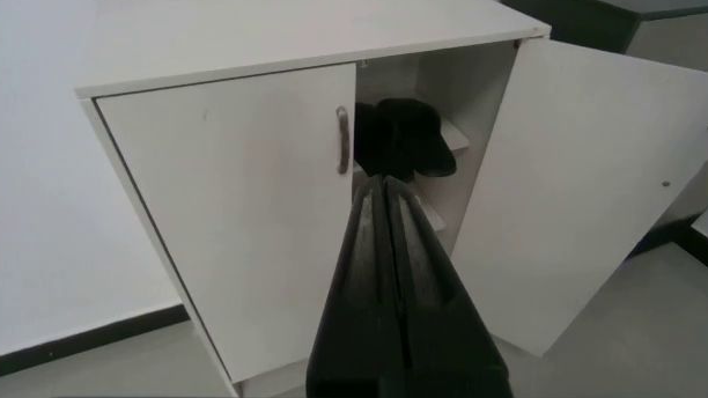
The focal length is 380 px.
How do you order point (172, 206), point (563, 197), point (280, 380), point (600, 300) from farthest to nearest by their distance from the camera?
point (600, 300) → point (280, 380) → point (563, 197) → point (172, 206)

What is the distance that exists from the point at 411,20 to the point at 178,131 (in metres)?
0.258

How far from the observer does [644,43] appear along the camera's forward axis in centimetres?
48.7

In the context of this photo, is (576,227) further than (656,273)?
No

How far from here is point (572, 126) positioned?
443 millimetres

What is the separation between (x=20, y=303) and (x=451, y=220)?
79.7 cm

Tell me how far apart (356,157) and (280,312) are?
0.255 m

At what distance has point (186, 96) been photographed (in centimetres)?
30.8

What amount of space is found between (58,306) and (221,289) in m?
0.481

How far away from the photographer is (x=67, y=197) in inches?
23.31

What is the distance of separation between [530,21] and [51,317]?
944 mm

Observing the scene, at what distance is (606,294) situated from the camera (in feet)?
3.217

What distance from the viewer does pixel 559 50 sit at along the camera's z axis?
40.3 centimetres

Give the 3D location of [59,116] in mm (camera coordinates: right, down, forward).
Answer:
(-399, -112, 515)

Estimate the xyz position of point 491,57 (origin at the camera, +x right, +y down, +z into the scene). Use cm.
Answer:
(17.2, -17.8, 48.3)

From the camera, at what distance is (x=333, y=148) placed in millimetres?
404

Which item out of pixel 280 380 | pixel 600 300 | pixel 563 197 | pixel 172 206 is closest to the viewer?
pixel 172 206

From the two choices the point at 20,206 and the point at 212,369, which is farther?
the point at 212,369

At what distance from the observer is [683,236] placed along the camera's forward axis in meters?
1.113

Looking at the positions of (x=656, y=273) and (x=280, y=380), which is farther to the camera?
(x=656, y=273)

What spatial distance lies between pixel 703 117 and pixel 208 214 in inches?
19.63

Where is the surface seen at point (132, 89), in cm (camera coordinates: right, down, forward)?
(-16.7, -8.2, 28.7)

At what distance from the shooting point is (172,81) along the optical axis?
29.6 cm
